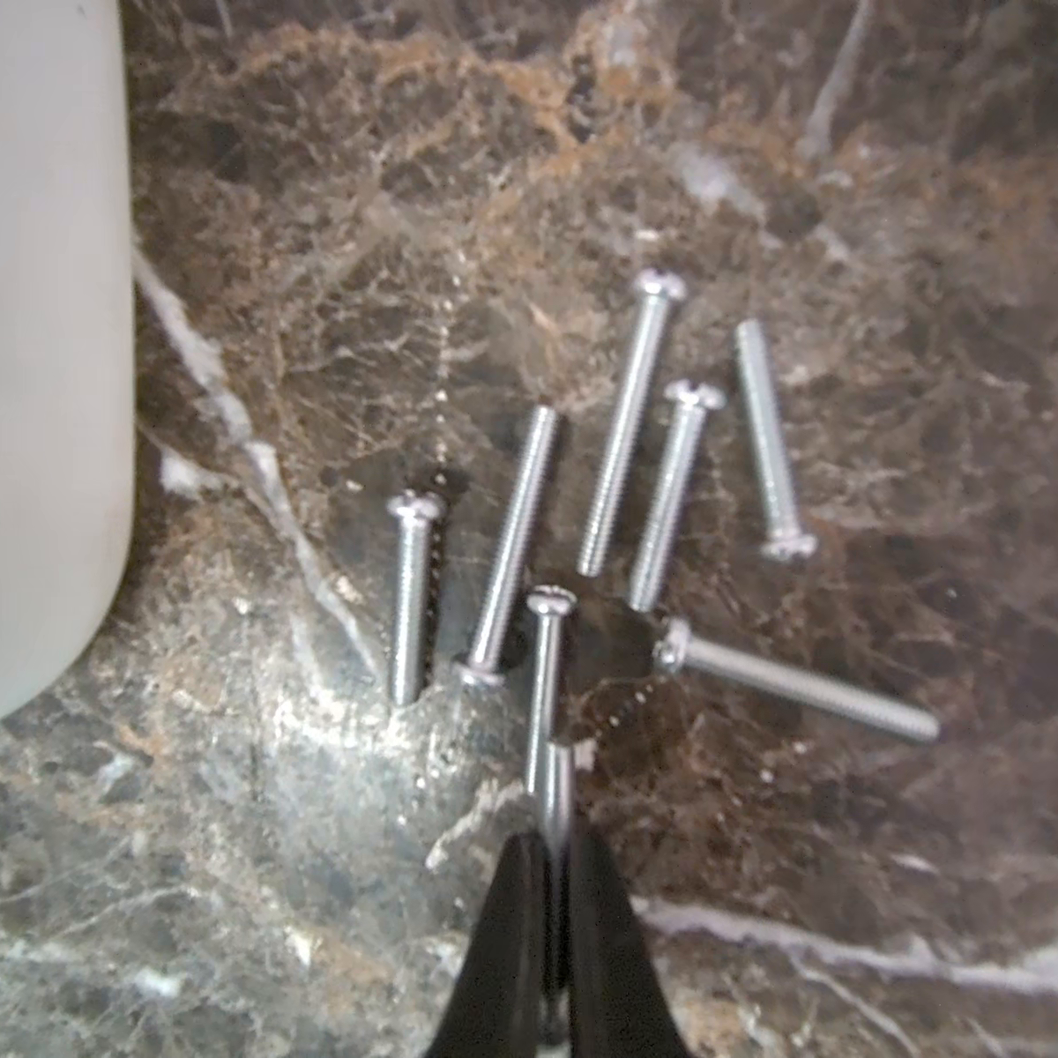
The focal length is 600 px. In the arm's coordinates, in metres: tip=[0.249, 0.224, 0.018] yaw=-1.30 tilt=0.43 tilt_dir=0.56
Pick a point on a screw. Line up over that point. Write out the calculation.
Screw: at (545, 679)
Spot straight below the gripper: (549, 870)
Error right in the picture ≈ -0.002 m
Error up in the picture ≈ 0.027 m
Picture right, in the arm's axes = (cos(yaw), sin(yaw)) = (cos(-1.30), sin(-1.30)) = (0.267, -0.964)
Picture up, in the arm's axes = (-sin(yaw), cos(yaw)) = (0.964, 0.267)
Move = error right × picture right + error up × picture up = -0.002 × (0.267, -0.964) + 0.027 × (0.964, 0.267) = (0.025, 0.009) m
New position = tip + move = (0.249, 0.224) + (0.025, 0.009) = (0.274, 0.233) m
Distance to move = √(0.025² + 0.009²) = 0.027 m
Lined up already (within 0.02 m)? 0.027 ≥ 0.02, so no
